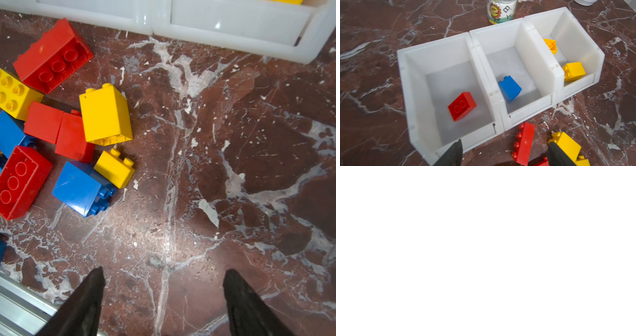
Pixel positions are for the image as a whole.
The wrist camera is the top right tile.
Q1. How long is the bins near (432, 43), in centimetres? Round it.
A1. 36

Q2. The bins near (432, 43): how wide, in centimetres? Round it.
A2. 18

